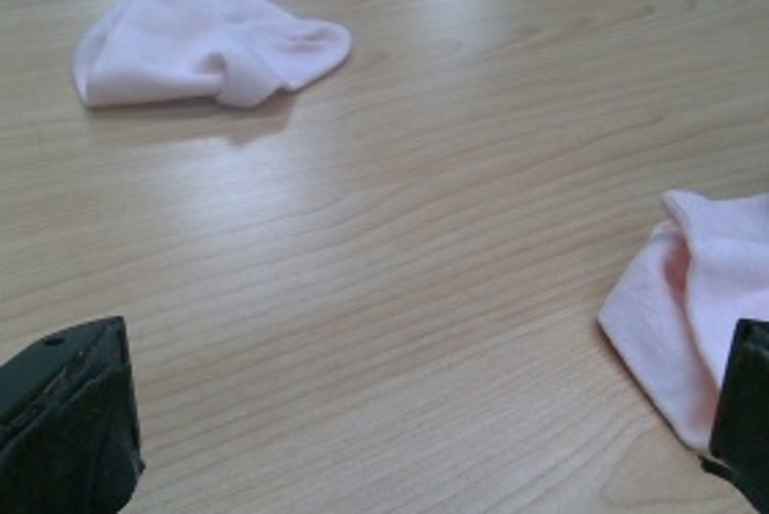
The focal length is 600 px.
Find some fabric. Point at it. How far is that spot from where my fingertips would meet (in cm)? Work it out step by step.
Where the fingertips would meet: at (413, 369), depth ≈ 11.4 cm
Fabric: at (232, 50), depth ≈ 23.7 cm
Forward = object depth - fingertip depth = 23.7 - 11.4 = 12.3 cm
Right of the fingertips ≈ -6.2 cm
Down from the fingertips ≈ -11.9 cm
Distance = sqrt(forward^2 + right^2 + down^2) = sqrt(12.3^2 + (-6.2)^2 + (-11.9)^2) = 18.2 cm
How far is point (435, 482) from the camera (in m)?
0.145
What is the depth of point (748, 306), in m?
0.168
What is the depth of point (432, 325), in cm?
17.7
